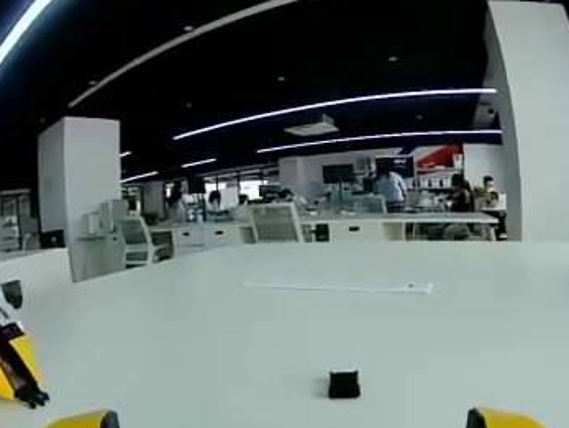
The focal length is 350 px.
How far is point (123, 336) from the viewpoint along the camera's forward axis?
0.353 m

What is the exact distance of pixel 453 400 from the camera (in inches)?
7.29

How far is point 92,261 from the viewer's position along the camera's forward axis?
14.043 feet

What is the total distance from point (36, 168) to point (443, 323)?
6199mm

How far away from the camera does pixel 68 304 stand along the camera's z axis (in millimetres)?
504

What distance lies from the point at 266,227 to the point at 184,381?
2.489 meters

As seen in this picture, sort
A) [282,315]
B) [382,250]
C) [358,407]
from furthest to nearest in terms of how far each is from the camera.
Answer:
[382,250], [282,315], [358,407]

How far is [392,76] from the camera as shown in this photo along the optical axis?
4099 millimetres

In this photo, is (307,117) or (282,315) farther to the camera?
(307,117)

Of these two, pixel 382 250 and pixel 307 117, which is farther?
pixel 307 117

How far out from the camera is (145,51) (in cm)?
329.6

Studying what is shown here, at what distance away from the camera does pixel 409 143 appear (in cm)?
494.8

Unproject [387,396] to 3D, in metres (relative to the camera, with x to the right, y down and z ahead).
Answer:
(0.071, 0.123, 0.206)

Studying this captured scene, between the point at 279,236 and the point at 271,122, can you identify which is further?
the point at 271,122

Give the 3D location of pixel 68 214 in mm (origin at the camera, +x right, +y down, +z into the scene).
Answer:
(-3032, -111, 4196)

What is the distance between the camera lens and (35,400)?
0.599 feet

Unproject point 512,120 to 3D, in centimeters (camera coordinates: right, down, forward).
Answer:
(184.6, -85.0, 234.2)

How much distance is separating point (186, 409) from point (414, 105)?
207.82 inches

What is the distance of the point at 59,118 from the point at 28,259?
3.759m

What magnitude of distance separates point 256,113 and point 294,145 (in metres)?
0.746

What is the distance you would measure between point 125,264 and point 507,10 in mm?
4602

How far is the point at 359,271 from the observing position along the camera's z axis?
2.139ft

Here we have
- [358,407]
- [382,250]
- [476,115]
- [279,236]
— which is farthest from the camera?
[476,115]
